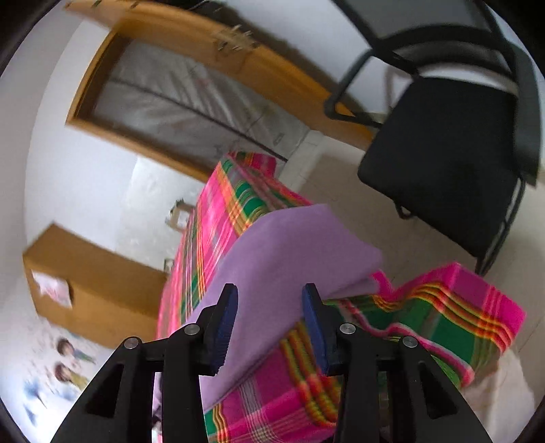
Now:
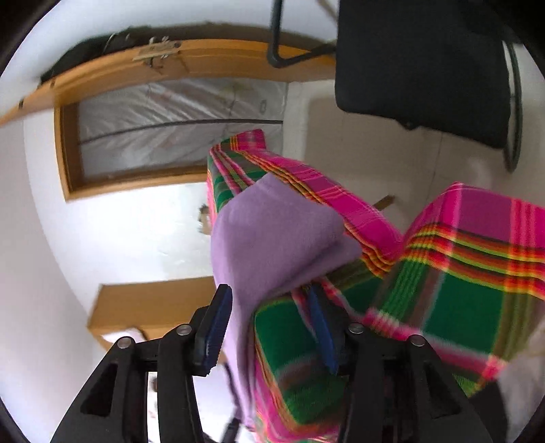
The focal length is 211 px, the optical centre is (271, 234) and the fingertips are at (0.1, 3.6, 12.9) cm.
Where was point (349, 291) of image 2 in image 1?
[366, 313]
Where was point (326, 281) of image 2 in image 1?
[347, 302]
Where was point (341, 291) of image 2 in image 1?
[361, 311]
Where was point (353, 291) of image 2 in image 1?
[370, 313]
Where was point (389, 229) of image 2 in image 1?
[389, 282]
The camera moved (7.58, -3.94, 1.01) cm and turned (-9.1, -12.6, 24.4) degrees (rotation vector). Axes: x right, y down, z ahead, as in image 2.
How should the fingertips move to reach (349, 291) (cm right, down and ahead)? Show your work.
Same point in image 1: (366, 313)
Lens distortion: too large to triangulate
Depth ≈ 12.8 cm
Right of the camera ≈ 5.1 cm
Down from the camera ≈ 3.8 cm
Offset = (right, down, depth) - fingertips = (5.1, 3.8, 12.8) - (0.1, 3.6, 12.9) = (5.0, 0.2, -0.1) cm
Is that point where the fingertips would close? maybe
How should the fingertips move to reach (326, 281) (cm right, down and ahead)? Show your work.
Same point in image 1: (347, 302)
Lens distortion: too large to triangulate
Depth ≈ 13.9 cm
Right of the camera ≈ 3.7 cm
Down from the camera ≈ 3.3 cm
Offset = (right, down, depth) - fingertips = (3.7, 3.3, 13.9) - (0.1, 3.6, 12.9) = (3.6, -0.3, 1.0) cm
Is that point where the fingertips would close? maybe
